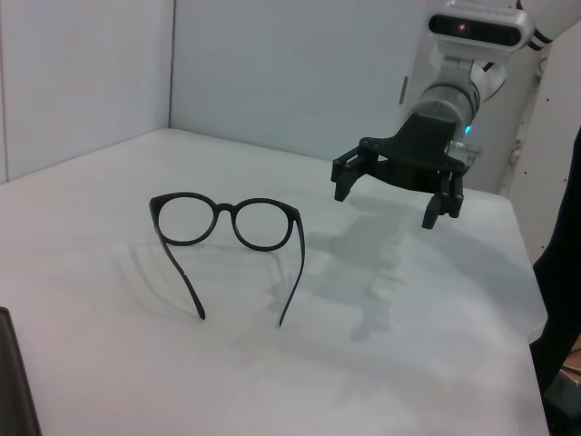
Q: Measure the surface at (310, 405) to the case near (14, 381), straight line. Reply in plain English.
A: Roughly 18.2 cm.
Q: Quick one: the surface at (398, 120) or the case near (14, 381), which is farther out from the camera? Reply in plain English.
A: My answer is the surface at (398, 120).
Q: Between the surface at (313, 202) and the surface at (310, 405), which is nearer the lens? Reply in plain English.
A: Closer: the surface at (310, 405)
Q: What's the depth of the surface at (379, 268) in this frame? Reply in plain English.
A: Roughly 56.3 cm from the viewpoint.
